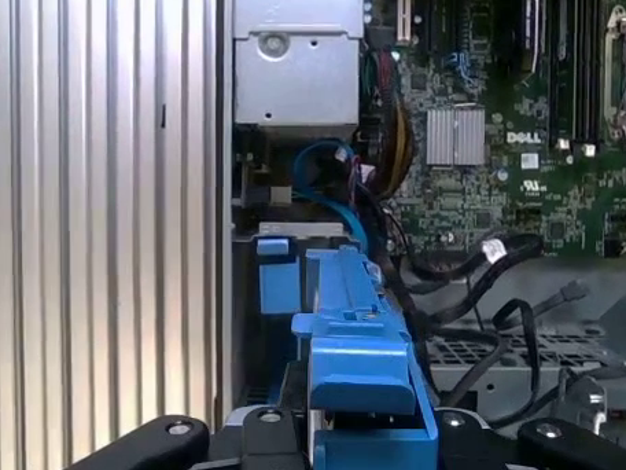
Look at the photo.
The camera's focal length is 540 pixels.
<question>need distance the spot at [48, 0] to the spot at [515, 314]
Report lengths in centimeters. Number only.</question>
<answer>44.4</answer>
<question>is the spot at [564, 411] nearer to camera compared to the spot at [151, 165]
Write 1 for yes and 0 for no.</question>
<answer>1</answer>
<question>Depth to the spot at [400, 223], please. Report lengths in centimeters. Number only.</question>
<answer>42.0</answer>
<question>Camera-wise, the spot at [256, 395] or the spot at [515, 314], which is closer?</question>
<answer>spot at [256, 395]</answer>
